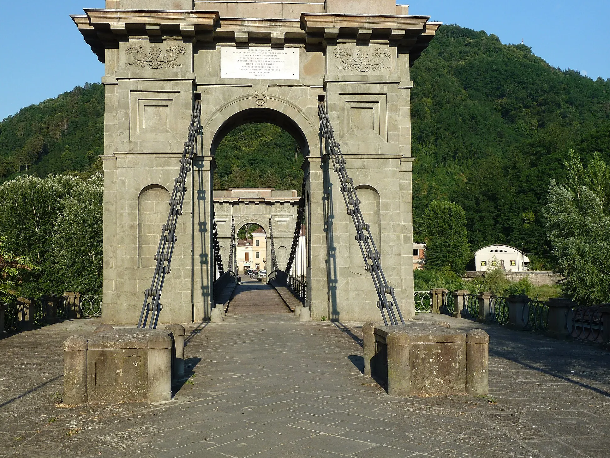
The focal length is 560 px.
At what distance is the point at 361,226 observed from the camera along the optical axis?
936 centimetres

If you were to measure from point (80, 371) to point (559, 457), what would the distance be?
412 centimetres

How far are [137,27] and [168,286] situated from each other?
586cm

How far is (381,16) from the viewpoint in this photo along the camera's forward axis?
1278 centimetres

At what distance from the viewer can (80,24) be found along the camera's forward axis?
12739 mm

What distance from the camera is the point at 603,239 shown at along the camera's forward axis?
22820mm

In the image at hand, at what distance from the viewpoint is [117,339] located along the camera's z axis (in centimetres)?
530

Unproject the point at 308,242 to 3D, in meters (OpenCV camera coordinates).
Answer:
(0.09, 0.33, 13.67)

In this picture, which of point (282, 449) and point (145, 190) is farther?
point (145, 190)

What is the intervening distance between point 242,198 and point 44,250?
1351 cm

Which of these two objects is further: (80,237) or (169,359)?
(80,237)

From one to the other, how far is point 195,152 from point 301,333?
523 centimetres

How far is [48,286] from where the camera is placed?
98.4 ft

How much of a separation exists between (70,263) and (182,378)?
24390mm

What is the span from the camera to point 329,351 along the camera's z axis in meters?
8.35

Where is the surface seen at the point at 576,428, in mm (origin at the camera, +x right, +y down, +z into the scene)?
(2154, 1580, 4403)

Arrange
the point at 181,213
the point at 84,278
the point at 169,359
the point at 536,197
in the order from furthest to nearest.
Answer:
the point at 536,197, the point at 84,278, the point at 181,213, the point at 169,359

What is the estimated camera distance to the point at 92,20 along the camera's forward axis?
40.3ft

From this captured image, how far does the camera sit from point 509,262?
172ft

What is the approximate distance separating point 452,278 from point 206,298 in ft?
132

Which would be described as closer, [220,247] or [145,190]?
[145,190]

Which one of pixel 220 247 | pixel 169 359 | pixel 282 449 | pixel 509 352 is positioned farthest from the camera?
pixel 220 247

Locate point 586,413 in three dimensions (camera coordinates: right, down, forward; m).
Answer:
(2.46, 1.61, 4.85)
